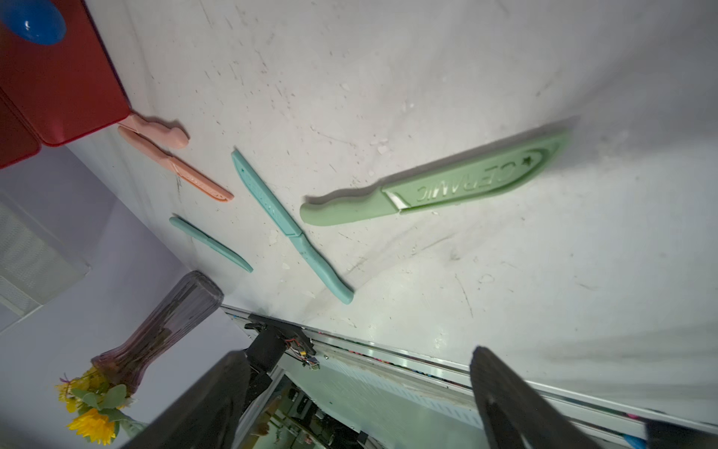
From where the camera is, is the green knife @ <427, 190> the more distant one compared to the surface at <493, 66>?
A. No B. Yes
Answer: B. Yes
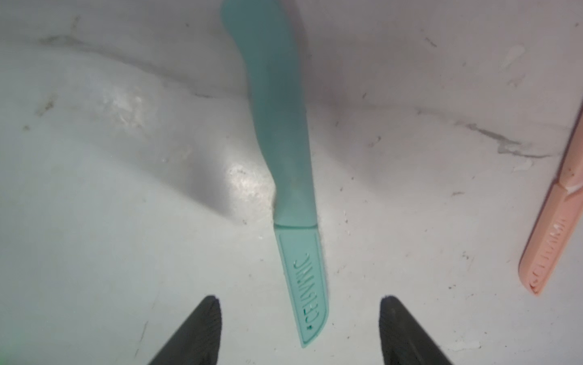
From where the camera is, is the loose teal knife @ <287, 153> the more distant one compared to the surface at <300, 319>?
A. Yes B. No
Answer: B. No
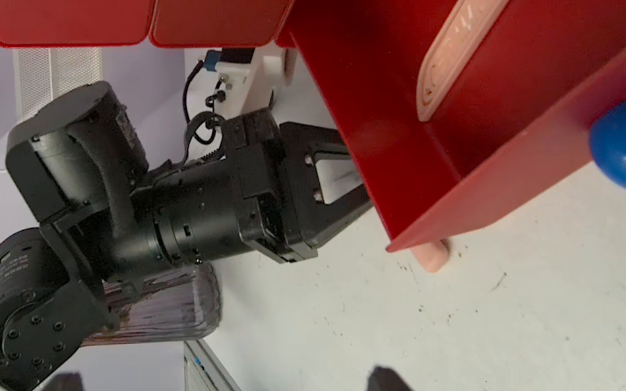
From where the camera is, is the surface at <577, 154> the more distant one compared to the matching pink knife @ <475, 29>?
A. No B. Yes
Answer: A. No
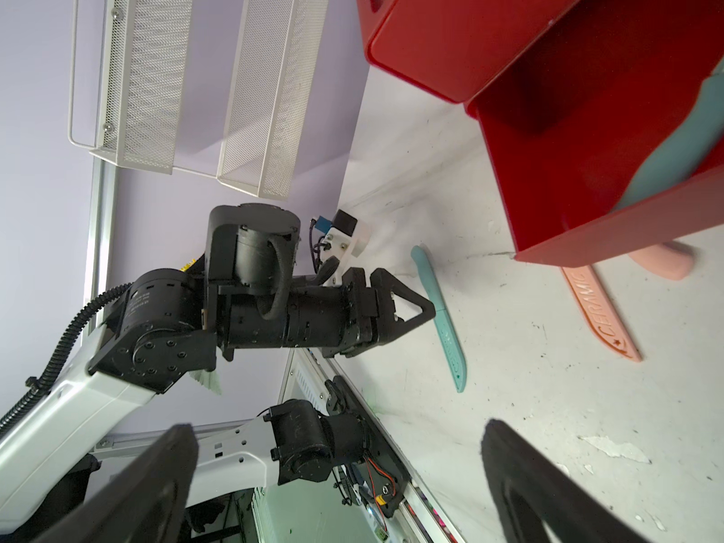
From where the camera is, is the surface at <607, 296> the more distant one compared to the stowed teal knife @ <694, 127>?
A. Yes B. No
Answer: A. Yes
